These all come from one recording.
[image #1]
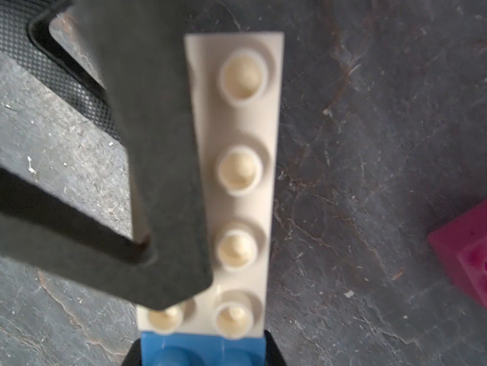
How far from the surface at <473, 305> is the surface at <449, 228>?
0.046 m.
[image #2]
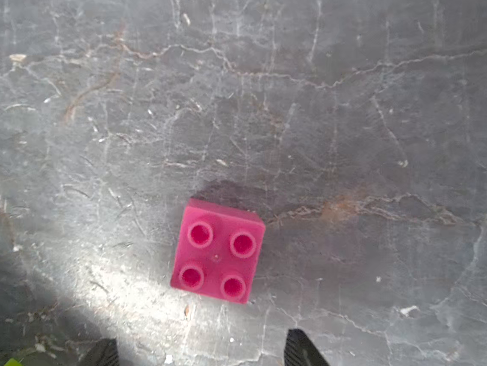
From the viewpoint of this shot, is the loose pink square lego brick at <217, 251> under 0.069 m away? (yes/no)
No.
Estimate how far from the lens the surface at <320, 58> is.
0.127 m.
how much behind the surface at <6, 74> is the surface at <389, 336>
0.033 m.
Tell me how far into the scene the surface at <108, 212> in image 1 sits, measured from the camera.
0.137 m.
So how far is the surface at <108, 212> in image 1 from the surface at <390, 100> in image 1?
0.140 m.
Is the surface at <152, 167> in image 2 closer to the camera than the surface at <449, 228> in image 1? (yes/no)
Yes.
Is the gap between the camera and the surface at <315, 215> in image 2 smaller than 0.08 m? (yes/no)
No.
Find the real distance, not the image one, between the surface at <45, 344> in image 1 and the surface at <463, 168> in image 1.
0.236 m.
